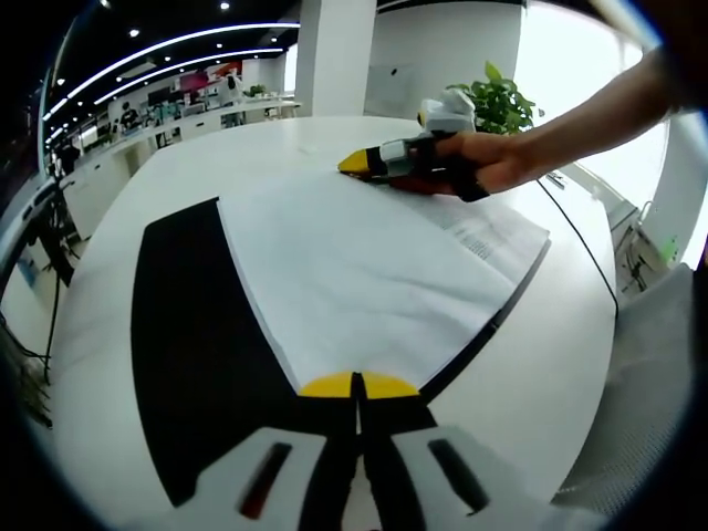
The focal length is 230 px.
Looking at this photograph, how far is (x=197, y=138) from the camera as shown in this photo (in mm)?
623

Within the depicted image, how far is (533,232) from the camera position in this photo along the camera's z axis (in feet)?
0.843

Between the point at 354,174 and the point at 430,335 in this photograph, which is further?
the point at 354,174

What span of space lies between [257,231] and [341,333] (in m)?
0.135

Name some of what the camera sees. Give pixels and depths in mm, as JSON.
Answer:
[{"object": "blank page", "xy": [365, 278], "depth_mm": 175}]

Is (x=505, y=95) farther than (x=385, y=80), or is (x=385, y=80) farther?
(x=385, y=80)

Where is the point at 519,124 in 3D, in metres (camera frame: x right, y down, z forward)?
(0.559, -0.484, 0.542)

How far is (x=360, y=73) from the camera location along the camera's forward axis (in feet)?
7.116

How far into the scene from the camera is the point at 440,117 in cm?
23.1

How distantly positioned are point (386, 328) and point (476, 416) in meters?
0.083

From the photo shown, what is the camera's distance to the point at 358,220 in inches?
9.11

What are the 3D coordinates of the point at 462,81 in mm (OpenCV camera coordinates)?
(1192, -2064, 1794)

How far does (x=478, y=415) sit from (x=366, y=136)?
655 mm

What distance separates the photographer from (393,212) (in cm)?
24.7

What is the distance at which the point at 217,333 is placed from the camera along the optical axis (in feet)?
0.424

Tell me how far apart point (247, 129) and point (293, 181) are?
1.936 ft

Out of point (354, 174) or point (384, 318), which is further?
point (354, 174)

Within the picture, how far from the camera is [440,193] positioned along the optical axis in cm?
27.3
